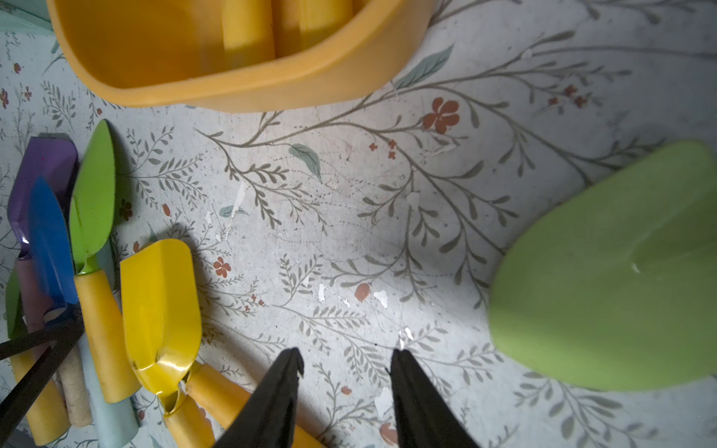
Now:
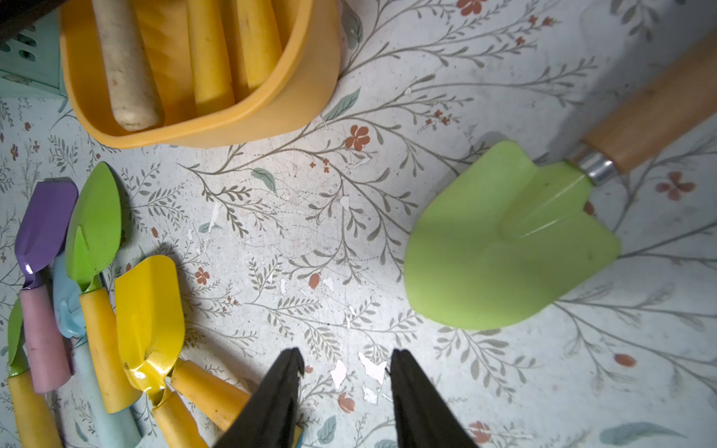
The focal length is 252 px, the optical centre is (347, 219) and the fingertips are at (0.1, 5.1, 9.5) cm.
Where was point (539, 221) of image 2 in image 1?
out of view
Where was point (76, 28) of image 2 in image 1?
out of view
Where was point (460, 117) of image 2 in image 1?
[605, 98]
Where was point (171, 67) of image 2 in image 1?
[191, 3]
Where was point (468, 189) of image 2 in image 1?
[607, 202]
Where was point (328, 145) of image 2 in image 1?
[398, 122]
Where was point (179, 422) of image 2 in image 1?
[194, 431]
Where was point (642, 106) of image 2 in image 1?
out of view
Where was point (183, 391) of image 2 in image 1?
[200, 401]
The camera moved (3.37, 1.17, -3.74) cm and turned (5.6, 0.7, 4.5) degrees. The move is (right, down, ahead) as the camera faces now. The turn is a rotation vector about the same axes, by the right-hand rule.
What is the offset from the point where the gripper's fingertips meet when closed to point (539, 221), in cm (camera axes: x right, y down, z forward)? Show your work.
Same point in image 1: out of view, so can't triangulate
Depth by eye ≈ 12.7 cm
Right of the camera = (x − centre x) × depth ÷ focal length = (539 − 347) × 12.7 ÷ 252 = 9.7 cm
Down from the camera = (y − centre y) × depth ÷ focal length = (221 − 219) × 12.7 ÷ 252 = 0.1 cm
From the fingertips = (right, down, depth) − fingertips = (9.7, 0.1, 12.7) − (0.1, 5.1, 9.5) = (9.6, -5.0, 3.2) cm
Would the fingertips close on that exact spot? no
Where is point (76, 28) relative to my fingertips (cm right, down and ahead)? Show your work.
Same point in image 1: out of view, so can't triangulate
Depth by eye ≈ 15.3 cm
Right of the camera ≈ -16.5 cm
Down from the camera ≈ -10.9 cm
From the fingertips = (right, down, depth) − fingertips = (-16.5, -10.9, 15.3) − (0.1, 5.1, 9.5) = (-16.6, -16.0, 5.8) cm
Would the fingertips close on that exact spot? no
